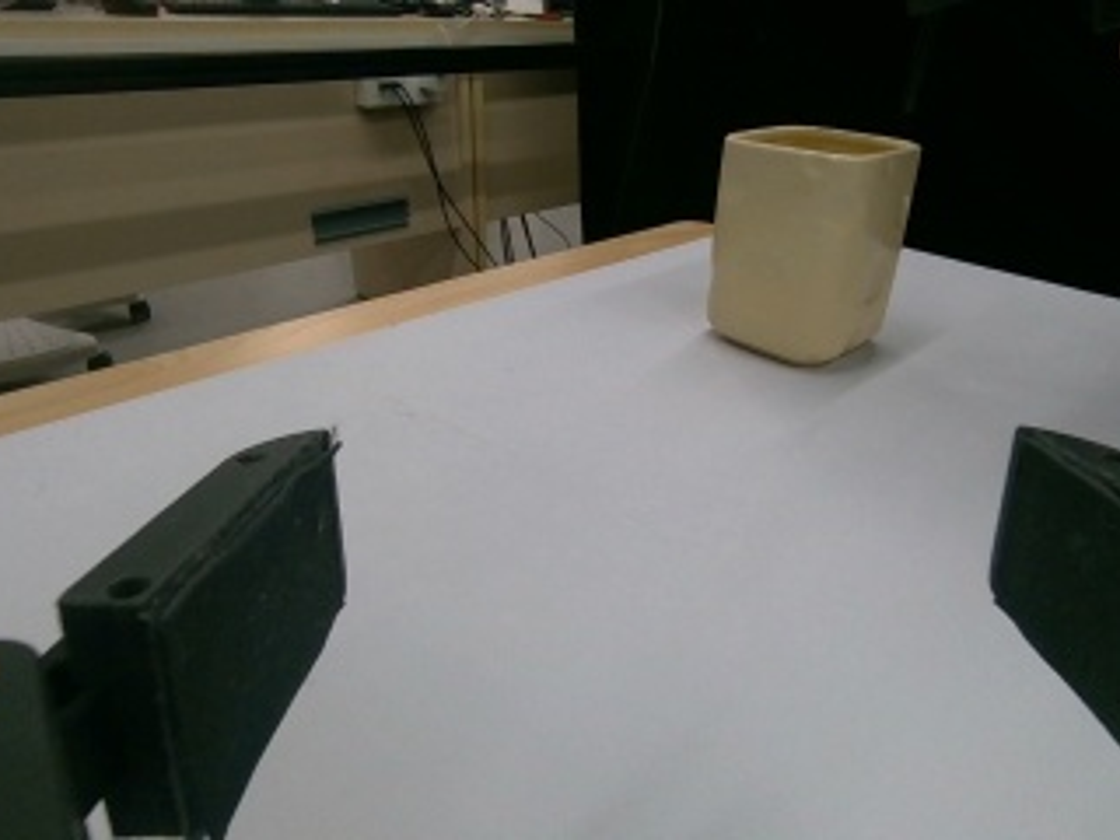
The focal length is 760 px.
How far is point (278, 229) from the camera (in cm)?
140.9
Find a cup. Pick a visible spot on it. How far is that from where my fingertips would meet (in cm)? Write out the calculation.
Where the fingertips would meet: at (650, 470), depth ≈ 11.4 cm
Cup: at (813, 183), depth ≈ 35.5 cm
Forward = object depth - fingertip depth = 35.5 - 11.4 = 24.1 cm
Right of the fingertips ≈ 9.7 cm
Down from the fingertips ≈ -11.8 cm
Distance = √(forward² + right² + down²) = √(24.1² + 9.7² + (-11.8)²) = 28.5 cm
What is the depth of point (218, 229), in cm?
133.5
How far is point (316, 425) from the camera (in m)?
0.34
